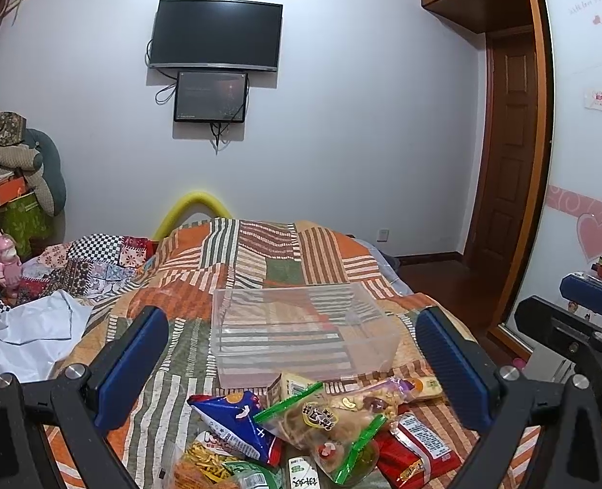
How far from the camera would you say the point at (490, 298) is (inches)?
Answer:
~71 inches
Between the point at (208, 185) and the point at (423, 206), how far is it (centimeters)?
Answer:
~154 centimeters
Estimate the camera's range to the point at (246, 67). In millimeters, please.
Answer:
~1374 millimeters
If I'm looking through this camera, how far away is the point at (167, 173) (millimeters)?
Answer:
~1526 millimeters
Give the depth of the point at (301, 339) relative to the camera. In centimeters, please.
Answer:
~47 centimeters
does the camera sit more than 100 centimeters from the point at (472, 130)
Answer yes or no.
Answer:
yes
